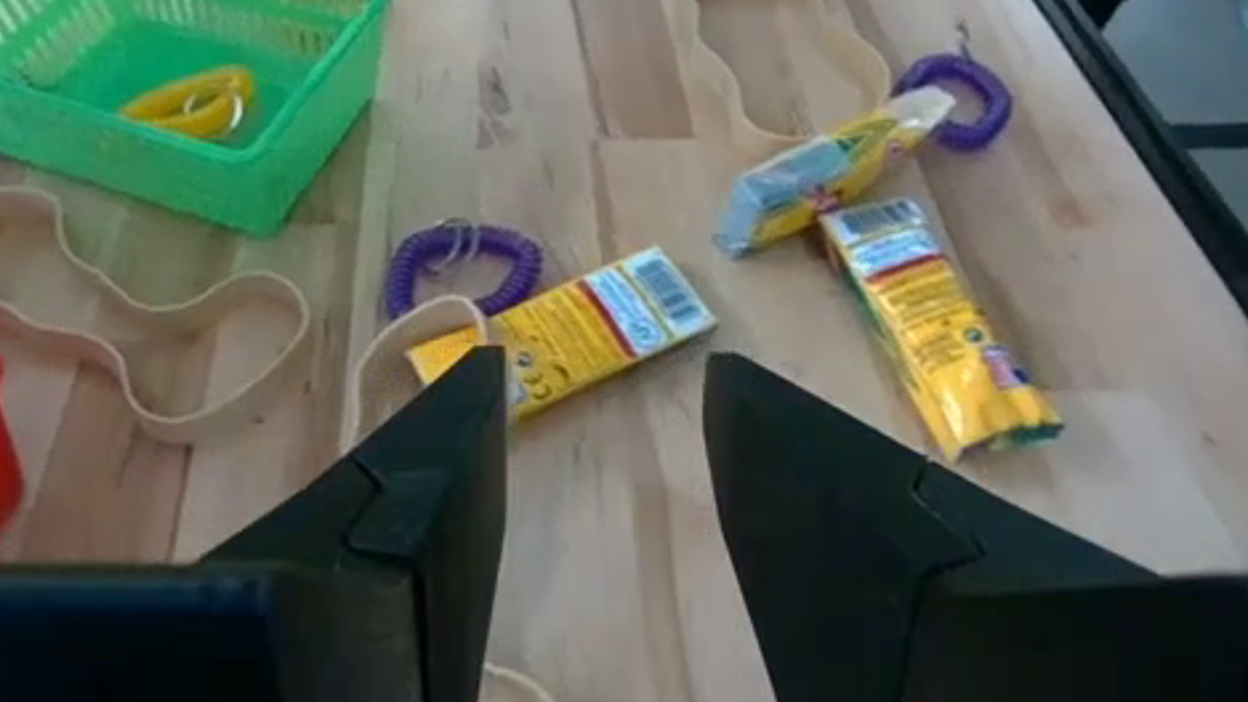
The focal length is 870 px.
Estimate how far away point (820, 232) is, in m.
0.31
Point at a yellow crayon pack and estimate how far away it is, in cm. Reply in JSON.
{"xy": [977, 400], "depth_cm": 25.5}
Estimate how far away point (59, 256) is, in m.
0.31
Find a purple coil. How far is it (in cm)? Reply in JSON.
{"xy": [432, 245], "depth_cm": 31.0}
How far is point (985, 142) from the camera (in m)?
0.35
